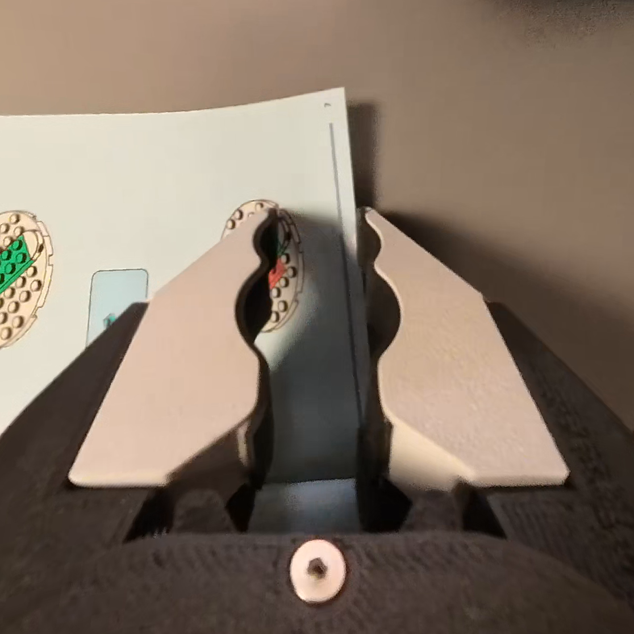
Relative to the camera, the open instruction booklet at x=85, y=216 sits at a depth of 5.9 in.
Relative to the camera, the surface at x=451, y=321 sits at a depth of 3.6 in.
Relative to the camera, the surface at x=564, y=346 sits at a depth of 6.1 in.
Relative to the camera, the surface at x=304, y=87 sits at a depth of 6.6 in.
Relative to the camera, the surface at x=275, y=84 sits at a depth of 6.5 in.
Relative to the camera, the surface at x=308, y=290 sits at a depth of 5.9 in.
